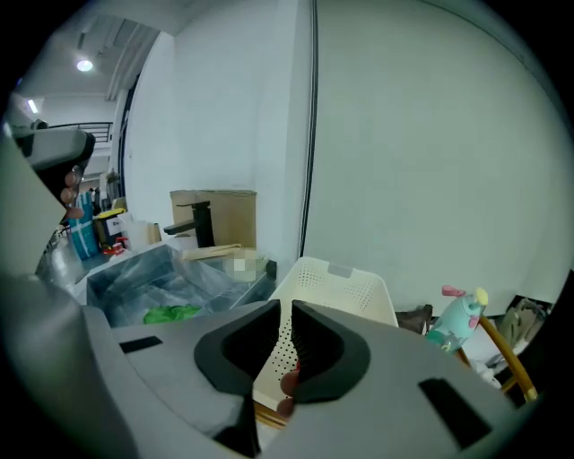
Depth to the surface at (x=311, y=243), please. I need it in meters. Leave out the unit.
0.62

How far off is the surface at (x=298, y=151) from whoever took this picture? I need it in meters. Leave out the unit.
0.42

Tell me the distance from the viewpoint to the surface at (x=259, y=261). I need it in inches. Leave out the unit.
15

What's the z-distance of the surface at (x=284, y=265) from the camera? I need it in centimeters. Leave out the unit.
49

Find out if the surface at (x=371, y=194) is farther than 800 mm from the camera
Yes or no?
No.

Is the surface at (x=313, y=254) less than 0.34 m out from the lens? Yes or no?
No.

